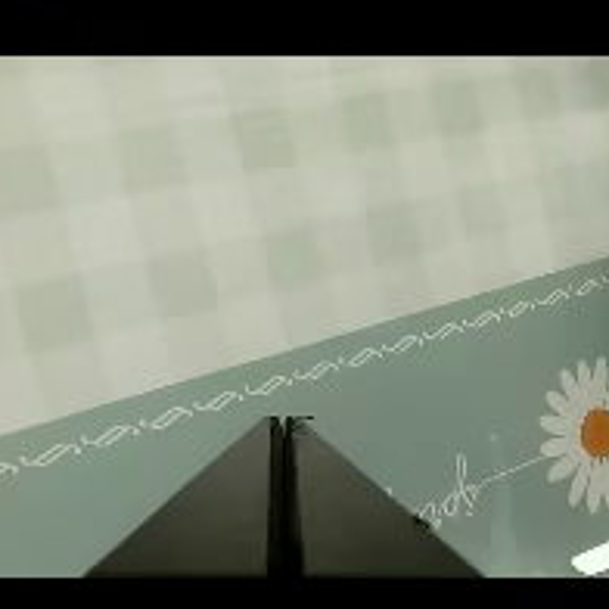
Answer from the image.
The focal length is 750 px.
Prompt: Along the viewing direction, how far away is the spot at (228, 209)?
Response: About 19 inches.

Prompt: From the viewpoint of this shot, is the spot at (374, 281) under 8 inches away? Answer yes or no.
Response: No.

Prompt: Which is closer to the camera if you compare the spot at (287, 219) and the spot at (17, 302)?
Response: The spot at (17, 302).

Prompt: From this vantage point, how far off is the spot at (163, 445)?
Response: About 18 inches.

Prompt: How far is the spot at (26, 172) from me, looking through this camera?
Response: About 17 inches.

Prompt: Depth reading at the spot at (287, 337)?
Response: About 19 inches.

Prompt: Straight-line distance, the spot at (287, 219) to the spot at (374, 281)?
Response: About 3 inches.

